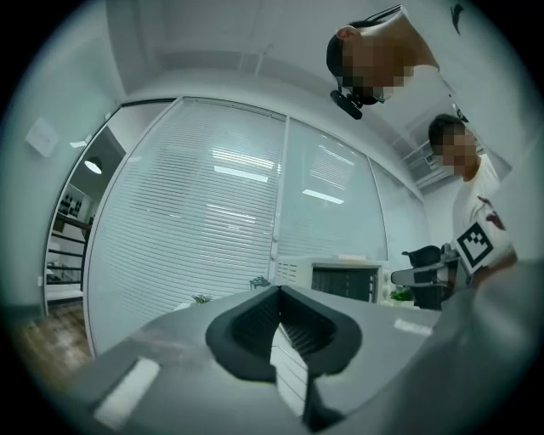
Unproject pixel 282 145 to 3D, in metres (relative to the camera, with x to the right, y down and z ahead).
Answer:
(0.067, -0.558, 0.883)

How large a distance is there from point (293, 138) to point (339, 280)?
1038 mm

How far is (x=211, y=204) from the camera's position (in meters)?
0.627

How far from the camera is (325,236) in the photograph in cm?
75.8

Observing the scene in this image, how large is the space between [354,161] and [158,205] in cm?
162.2

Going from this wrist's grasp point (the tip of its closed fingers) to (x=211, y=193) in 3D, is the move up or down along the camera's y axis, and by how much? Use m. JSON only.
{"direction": "up", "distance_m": 0.197}

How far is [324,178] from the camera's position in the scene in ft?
2.944

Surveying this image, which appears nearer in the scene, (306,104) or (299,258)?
(299,258)

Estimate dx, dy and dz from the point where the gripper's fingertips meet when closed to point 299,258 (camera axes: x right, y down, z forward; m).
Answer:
(0.065, 0.056, 0.239)

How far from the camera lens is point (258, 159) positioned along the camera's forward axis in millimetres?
791

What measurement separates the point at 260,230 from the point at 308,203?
357mm

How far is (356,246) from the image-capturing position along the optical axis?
81.4 centimetres

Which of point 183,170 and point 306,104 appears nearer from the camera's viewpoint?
point 183,170

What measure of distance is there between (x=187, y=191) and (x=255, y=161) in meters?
0.448

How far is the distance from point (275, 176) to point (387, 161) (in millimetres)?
1868

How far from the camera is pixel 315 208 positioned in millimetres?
796

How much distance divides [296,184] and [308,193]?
0.096m

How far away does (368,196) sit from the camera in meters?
1.019

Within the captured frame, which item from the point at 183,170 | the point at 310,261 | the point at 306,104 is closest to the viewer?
the point at 310,261

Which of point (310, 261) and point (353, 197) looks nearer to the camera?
point (310, 261)

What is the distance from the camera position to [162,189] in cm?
56.1

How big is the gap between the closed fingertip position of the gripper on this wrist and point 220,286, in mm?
557

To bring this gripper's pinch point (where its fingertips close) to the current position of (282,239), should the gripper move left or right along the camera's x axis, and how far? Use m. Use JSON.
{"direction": "right", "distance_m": 0.040}

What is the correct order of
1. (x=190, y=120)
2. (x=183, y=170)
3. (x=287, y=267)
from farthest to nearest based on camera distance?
1. (x=190, y=120)
2. (x=183, y=170)
3. (x=287, y=267)

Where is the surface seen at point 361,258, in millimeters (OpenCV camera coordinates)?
(555, 245, 700)

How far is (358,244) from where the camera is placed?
82.5 centimetres

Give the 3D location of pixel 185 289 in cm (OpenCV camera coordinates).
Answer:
(-40.2, 31.8, 47.8)
